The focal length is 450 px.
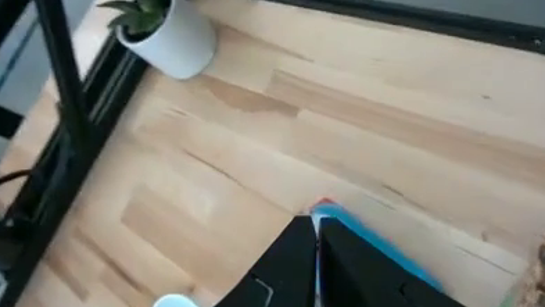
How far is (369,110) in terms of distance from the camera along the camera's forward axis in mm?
370

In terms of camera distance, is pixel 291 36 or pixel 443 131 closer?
pixel 443 131

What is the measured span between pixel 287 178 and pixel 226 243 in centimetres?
7.8

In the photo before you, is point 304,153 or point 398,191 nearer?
point 398,191

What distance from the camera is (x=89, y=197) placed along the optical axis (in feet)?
1.628

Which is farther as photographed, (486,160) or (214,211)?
(214,211)

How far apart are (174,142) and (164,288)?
5.70 inches

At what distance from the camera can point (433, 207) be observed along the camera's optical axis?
0.320 metres

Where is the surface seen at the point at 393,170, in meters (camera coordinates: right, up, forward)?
(0.092, -0.013, 0.343)

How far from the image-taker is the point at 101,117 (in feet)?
1.671

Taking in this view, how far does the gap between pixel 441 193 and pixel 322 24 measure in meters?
0.198

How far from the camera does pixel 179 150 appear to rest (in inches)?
17.95

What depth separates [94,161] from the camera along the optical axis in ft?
1.681

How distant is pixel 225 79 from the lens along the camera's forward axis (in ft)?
1.507

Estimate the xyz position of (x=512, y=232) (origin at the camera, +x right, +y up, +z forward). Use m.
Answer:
(0.156, -0.051, 0.290)

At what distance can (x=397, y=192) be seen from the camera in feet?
1.102

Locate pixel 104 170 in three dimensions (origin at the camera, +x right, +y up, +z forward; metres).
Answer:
(-0.187, -0.019, 0.500)

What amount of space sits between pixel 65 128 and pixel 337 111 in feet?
1.001

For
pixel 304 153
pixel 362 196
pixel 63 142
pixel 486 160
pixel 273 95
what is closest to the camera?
pixel 486 160

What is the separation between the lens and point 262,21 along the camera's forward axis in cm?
46.2

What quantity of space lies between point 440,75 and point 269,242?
0.191 metres

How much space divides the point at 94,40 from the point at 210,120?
0.243 m

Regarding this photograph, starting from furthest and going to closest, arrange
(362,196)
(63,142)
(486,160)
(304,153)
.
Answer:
(63,142) > (304,153) > (362,196) > (486,160)
